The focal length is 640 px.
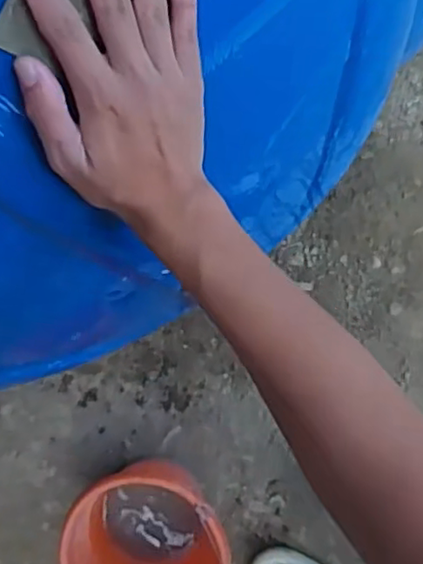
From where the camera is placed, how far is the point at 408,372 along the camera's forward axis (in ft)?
3.503

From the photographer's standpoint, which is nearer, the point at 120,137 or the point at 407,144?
the point at 120,137

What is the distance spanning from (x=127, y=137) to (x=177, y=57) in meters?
0.053

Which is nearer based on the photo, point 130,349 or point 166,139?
point 166,139

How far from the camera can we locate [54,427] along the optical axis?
114.2 centimetres

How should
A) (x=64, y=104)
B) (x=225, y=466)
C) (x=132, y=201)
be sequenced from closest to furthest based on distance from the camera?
1. (x=64, y=104)
2. (x=132, y=201)
3. (x=225, y=466)

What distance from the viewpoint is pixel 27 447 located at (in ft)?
3.772

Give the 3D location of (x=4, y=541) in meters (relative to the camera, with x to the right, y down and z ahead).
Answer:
(-0.360, 0.443, 1.177)

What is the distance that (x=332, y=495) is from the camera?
0.356m

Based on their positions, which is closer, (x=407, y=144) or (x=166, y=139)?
(x=166, y=139)

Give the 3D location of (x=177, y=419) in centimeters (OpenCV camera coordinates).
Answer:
(-5.7, 22.5, 111.9)

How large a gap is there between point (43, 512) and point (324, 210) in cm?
71.0

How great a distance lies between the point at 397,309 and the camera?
1.059 m

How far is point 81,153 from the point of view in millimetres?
345

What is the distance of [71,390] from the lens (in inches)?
44.42

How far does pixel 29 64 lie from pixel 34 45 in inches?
0.49

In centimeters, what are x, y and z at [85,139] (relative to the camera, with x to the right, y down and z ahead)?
(-6.9, -7.9, 34.3)

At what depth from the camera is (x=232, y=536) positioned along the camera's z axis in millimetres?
1112

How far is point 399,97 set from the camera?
3.273 ft

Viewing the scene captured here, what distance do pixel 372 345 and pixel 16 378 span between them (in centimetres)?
63.7

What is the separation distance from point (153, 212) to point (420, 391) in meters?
0.817

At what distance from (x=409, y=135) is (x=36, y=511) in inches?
35.29

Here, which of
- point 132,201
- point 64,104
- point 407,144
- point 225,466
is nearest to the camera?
point 64,104
